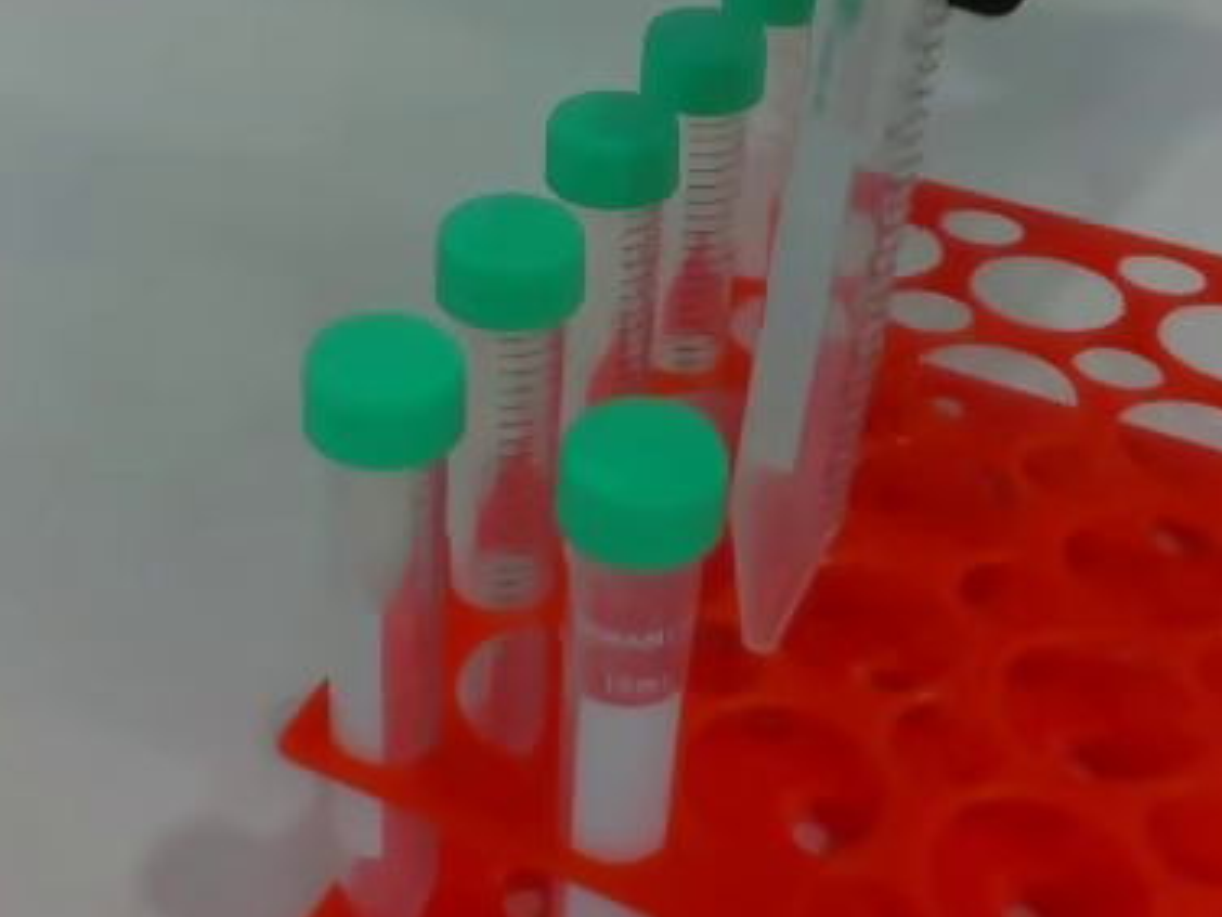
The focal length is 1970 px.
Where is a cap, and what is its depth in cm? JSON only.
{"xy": [641, 466], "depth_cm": 23.1}
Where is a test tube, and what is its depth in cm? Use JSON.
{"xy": [381, 369], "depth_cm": 24.5}
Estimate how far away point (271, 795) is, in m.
0.34
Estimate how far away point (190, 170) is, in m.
0.51
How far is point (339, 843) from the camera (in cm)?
28.8
